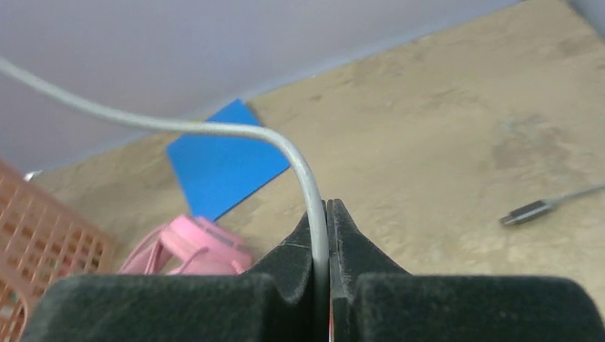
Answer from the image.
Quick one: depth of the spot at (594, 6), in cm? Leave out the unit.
52.7
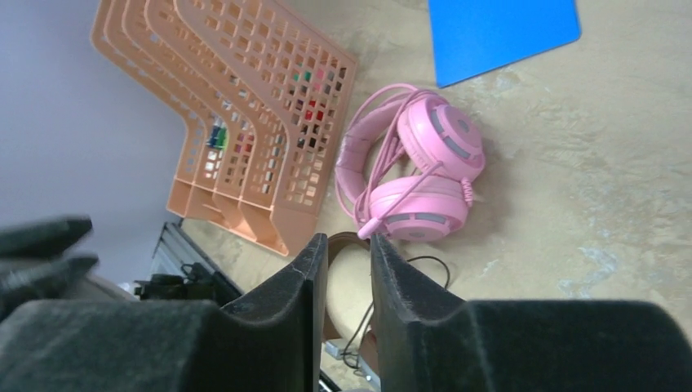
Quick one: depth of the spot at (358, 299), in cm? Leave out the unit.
47.6
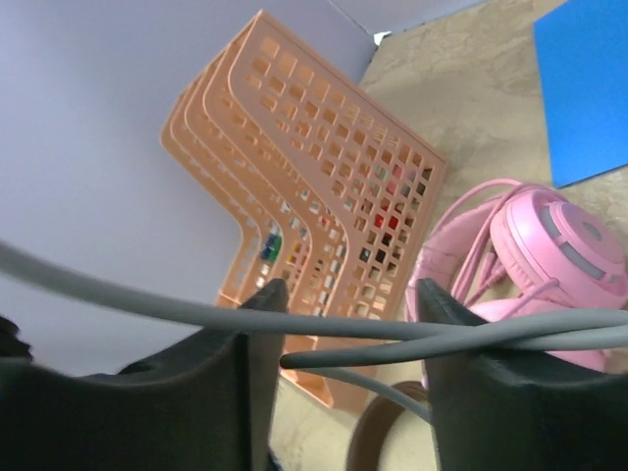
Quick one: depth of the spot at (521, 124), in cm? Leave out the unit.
44.6
